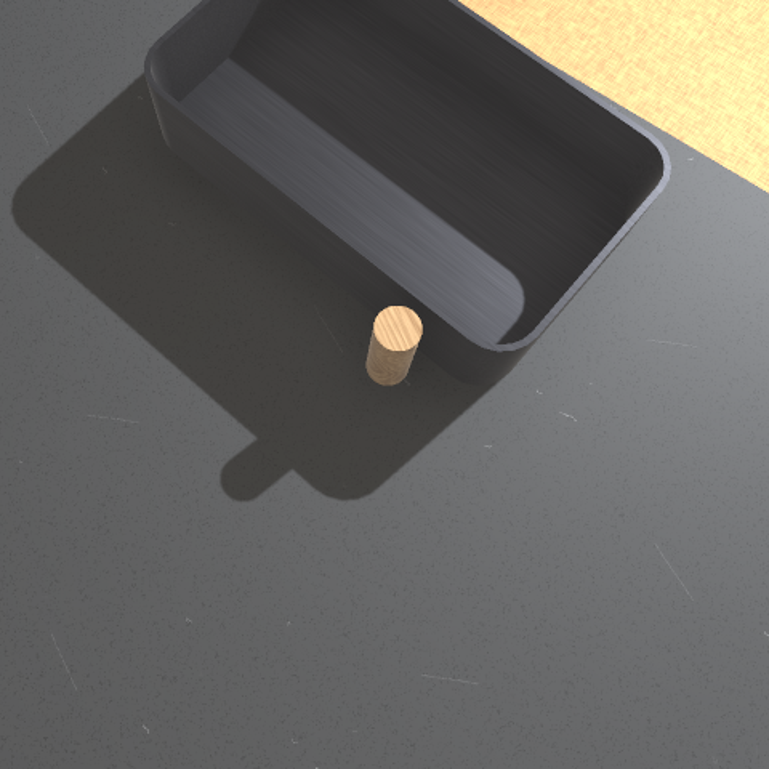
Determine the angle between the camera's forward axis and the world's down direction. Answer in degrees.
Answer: 18
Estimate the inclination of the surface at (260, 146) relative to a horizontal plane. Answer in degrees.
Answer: 0
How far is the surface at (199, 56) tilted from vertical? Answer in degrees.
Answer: 0
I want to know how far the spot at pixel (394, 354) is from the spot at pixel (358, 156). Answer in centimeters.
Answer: 16.0
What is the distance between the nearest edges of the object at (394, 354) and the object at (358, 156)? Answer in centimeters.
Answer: 0.7
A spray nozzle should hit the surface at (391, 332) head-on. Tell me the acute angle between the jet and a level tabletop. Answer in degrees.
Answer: 90
